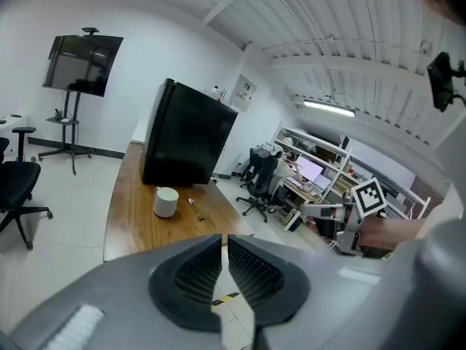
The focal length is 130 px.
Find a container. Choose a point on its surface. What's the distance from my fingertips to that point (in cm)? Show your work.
Where the fingertips would meet: pixel (231, 233), depth ≈ 11.0 cm
Container: pixel (164, 201), depth ≈ 41.2 cm
Ahead = object depth - fingertip depth = 41.2 - 11.0 = 30.2 cm
Right of the fingertips ≈ -21.0 cm
Down from the fingertips ≈ 3.9 cm
Total distance = √(ahead² + right² + down²) = √(30.2² + (-21.0)² + 3.9²) = 37.0 cm
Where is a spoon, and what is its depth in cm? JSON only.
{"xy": [195, 207], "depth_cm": 57.9}
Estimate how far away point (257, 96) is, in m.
2.378
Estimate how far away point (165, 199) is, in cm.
41.4
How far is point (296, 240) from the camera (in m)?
1.893
